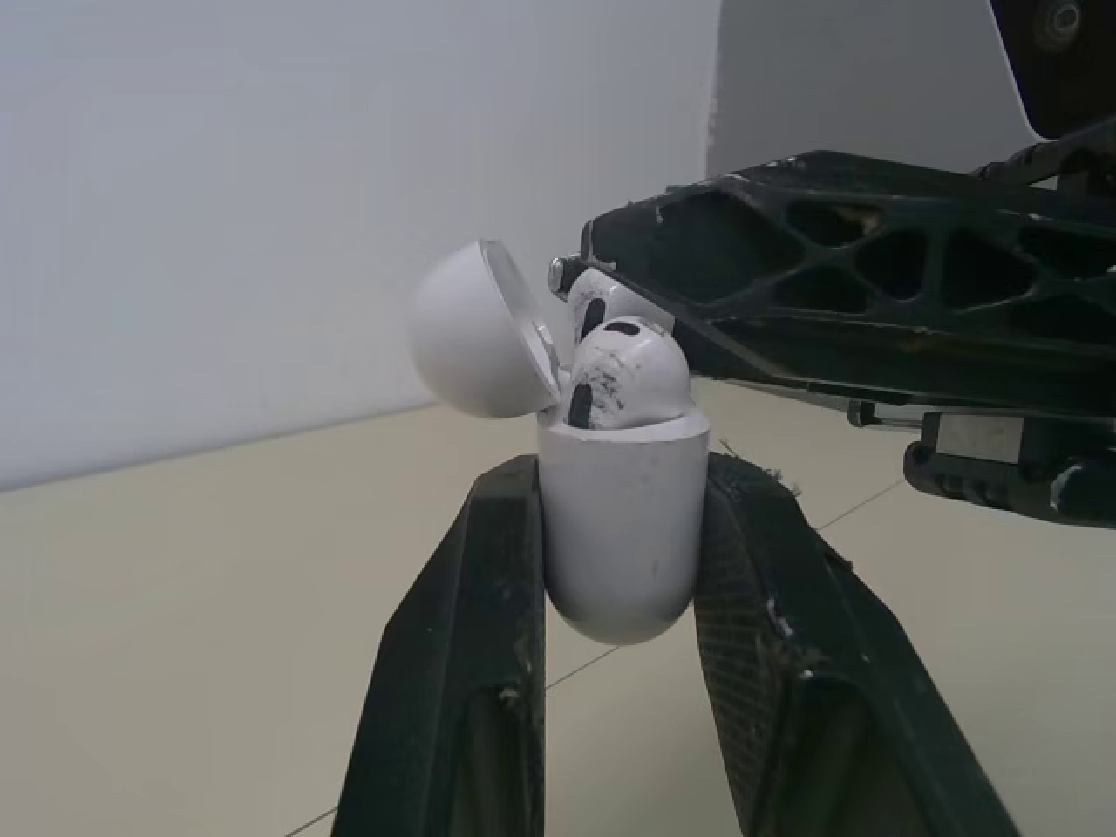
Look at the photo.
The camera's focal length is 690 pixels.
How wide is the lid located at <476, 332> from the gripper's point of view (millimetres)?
16 millimetres
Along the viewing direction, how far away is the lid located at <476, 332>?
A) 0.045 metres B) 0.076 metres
B
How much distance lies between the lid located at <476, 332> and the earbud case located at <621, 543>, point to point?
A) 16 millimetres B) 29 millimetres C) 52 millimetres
B
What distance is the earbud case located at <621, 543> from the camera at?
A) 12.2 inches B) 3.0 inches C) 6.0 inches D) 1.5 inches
B
